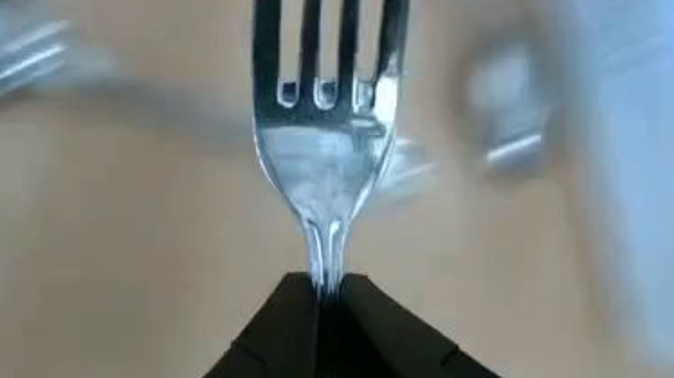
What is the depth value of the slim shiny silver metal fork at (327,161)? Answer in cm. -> 10.3 centimetres
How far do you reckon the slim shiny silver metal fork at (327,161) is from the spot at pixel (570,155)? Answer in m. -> 0.175 metres
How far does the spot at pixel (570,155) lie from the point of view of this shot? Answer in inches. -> 9.8 inches
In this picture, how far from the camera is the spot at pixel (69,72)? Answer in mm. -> 144 millimetres
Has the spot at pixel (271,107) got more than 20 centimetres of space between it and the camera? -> nope
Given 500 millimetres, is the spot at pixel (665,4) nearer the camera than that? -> yep
